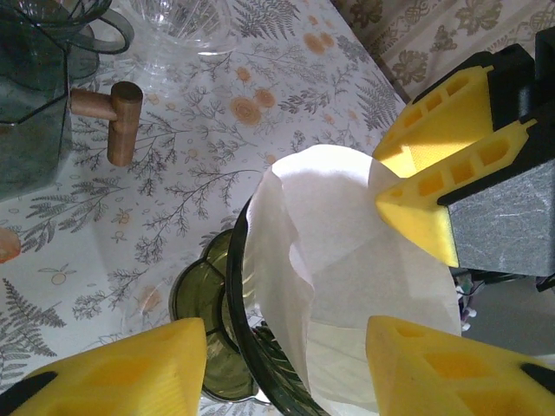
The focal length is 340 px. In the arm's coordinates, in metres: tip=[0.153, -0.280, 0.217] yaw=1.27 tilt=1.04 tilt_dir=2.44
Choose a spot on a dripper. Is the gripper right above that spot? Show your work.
Dripper: pixel (247, 347)
Where the gripper would land: (256, 338)
Offset right in the picture ≈ -0.004 m
Offset up in the picture ≈ -0.002 m
Picture right, in the arm's axes = (cos(yaw), sin(yaw)) = (cos(1.27), sin(1.27)) = (0.296, 0.955)
Picture up, in the arm's axes = (-sin(yaw), cos(yaw)) = (-0.955, 0.296)
Move = offset right × picture right + offset up × picture up = -0.004 × (0.296, 0.955) + (-0.002) × (-0.955, 0.296) = (0.001, -0.004) m
Target = tip + move = (0.153, -0.280) + (0.001, -0.004) = (0.154, -0.284) m
Length of the move = √(0.001² + (-0.004)²) = 0.004 m
Lined up (within 0.02 m)? 0.004 < 0.02, so yes
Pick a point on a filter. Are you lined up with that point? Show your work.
Filter: pixel (347, 260)
Where the gripper would land: (256, 338)
Offset right in the picture ≈ 0.051 m
Offset up in the picture ≈ 0.037 m
Picture right, in the arm's axes = (cos(yaw), sin(yaw)) = (cos(1.27), sin(1.27)) = (0.296, 0.955)
Picture up, in the arm's axes = (-sin(yaw), cos(yaw)) = (-0.955, 0.296)
Move = offset right × picture right + offset up × picture up = 0.051 × (0.296, 0.955) + 0.037 × (-0.955, 0.296) = (-0.020, 0.060) m
Target = tip + move = (0.153, -0.280) + (-0.020, 0.060) = (0.133, -0.220) m
Length of the move = √((-0.020)² + 0.060²) = 0.063 m
Lined up (within 0.02 m)? 0.063 ≥ 0.02, so no
